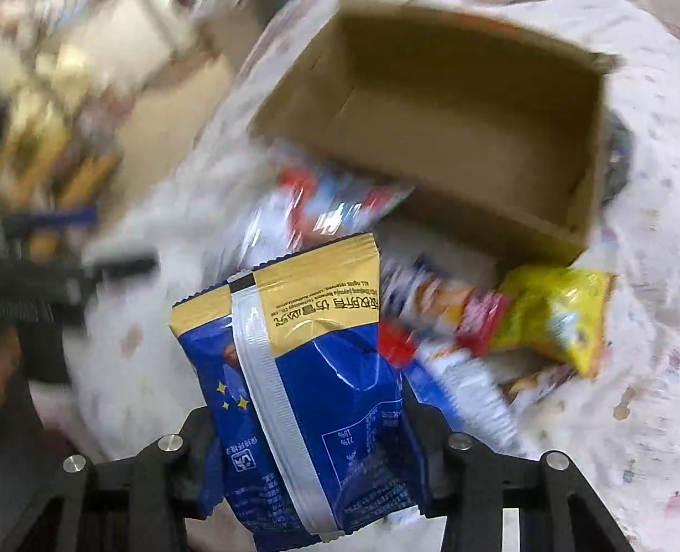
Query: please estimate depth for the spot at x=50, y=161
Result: Close to 1107 mm.
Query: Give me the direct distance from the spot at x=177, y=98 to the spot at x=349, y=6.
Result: approx 1931 mm
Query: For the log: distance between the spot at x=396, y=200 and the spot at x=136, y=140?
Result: Looks like 1943 mm.
